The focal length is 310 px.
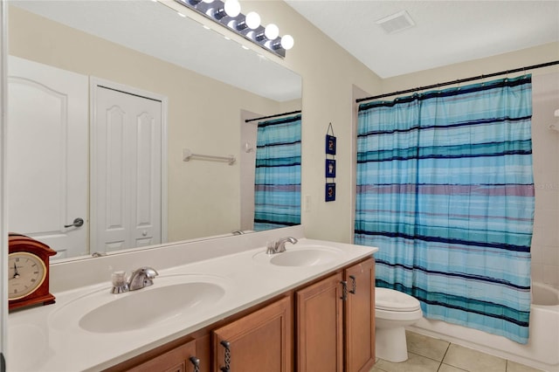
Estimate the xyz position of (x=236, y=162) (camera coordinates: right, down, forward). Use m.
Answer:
(-0.24, -0.13, 1.73)

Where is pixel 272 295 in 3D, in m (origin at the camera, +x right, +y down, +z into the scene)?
(-0.02, 0.40, 1.11)

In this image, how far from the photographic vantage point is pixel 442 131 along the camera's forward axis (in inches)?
93.7

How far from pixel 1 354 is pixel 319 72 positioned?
7.54ft

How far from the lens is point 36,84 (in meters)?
1.02

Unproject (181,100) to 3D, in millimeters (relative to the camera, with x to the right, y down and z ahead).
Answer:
(-464, -403, 1442)

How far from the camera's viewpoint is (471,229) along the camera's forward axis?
226 cm

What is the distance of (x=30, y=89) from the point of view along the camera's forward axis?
101cm

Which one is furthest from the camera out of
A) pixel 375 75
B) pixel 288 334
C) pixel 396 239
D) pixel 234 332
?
pixel 375 75

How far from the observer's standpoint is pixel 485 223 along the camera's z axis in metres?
2.21

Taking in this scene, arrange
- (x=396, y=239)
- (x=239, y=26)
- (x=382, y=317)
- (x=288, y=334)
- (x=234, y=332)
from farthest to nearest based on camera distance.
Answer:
(x=396, y=239) > (x=382, y=317) > (x=239, y=26) > (x=288, y=334) > (x=234, y=332)

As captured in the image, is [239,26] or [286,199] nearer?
[239,26]

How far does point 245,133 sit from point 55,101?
36.8 inches

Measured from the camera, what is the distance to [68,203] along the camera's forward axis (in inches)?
43.4

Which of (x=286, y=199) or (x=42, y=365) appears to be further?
(x=286, y=199)

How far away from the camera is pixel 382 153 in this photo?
2.69 m

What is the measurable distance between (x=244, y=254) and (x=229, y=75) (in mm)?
997

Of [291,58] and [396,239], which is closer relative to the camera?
[291,58]

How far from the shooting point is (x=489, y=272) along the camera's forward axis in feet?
7.22

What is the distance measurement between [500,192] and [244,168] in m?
1.80

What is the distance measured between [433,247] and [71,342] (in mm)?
2406

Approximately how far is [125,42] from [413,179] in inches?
86.7

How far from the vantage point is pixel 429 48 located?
2.60m
